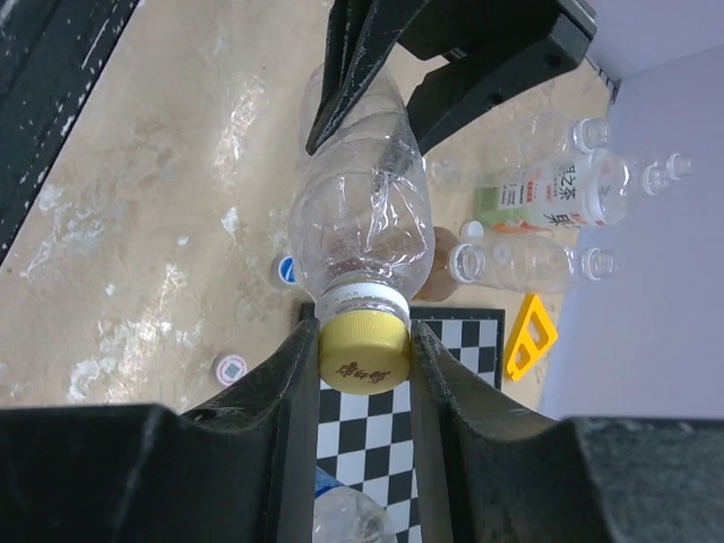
Prompt: Let me know the depth of the point at (x=89, y=267). In centimeters, please. Leave out the unit.
Response: 35.1

Prompt: Please tell me the depth of the point at (x=58, y=87) as seen from the camera. In centimeters, please. Leave out the unit.
Response: 33.3

Prompt: What's the distance to the point at (x=355, y=379) from the camera position? In centimeters, please. Leave out the unit.
Response: 13.7

Prompt: Give me the direct distance from the point at (x=339, y=485) to the point at (x=499, y=299). In centimeters, please. Leave out the unit.
Response: 39.9

